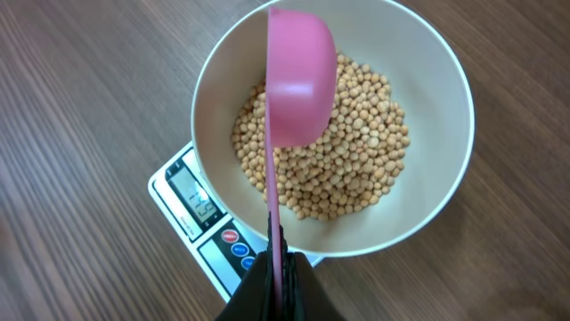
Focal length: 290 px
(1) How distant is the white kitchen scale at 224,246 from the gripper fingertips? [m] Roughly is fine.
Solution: 0.16 meters.
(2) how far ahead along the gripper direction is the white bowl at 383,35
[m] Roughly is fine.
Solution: 0.15 meters.
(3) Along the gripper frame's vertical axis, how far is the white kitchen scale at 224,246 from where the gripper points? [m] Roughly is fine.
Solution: Down: 0.10 meters.
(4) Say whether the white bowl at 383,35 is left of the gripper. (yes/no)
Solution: No.
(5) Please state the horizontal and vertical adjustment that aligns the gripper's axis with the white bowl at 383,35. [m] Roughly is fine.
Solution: Right: 0.07 meters, up: 0.07 meters.
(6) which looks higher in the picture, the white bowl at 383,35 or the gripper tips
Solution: The white bowl at 383,35.
